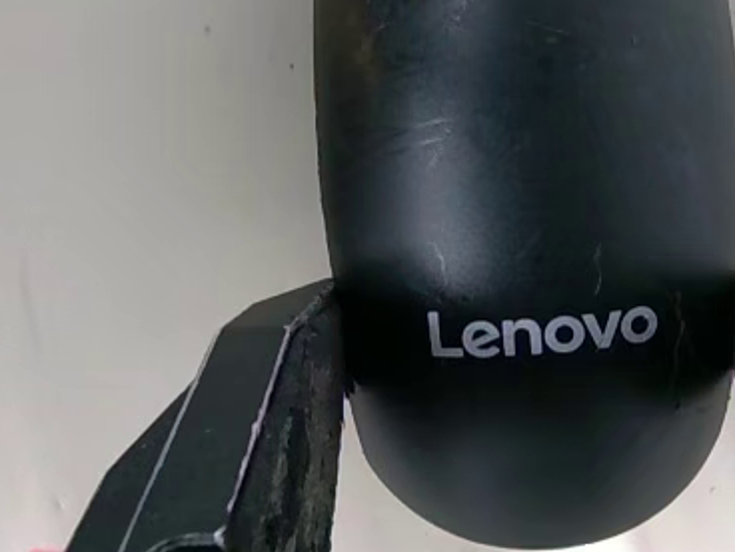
Q: In the actual world, pixel x=40, y=409 is how far from the glossy mouse cover @ x=518, y=137?
A: 9.9 centimeters
Q: Tell me the distance from the viewpoint to the glossy mouse cover @ x=518, y=137.
A: 8.6 centimeters
Q: Calculate the distance from pixel x=38, y=433 to pixel x=40, y=483.
A: 0.9 centimeters
Q: What is the distance between the camera and pixel x=164, y=91?
A: 13.8 centimeters
